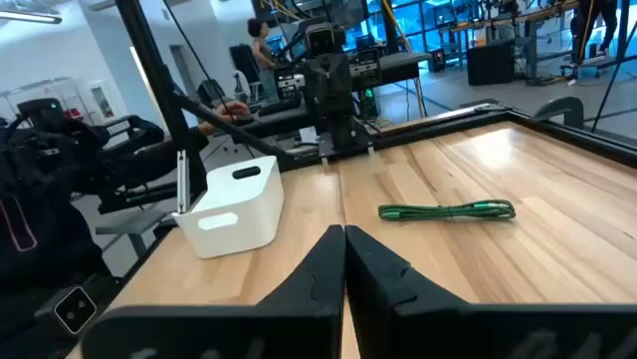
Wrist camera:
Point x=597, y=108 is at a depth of 294 centimeters.
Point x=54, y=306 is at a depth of 36 centimeters.
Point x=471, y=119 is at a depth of 73 centimeters.
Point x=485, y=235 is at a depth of 37 centimeters.
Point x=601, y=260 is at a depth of 30 centimeters.
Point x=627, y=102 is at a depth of 289 centimeters.
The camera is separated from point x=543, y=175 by 46 centimeters.
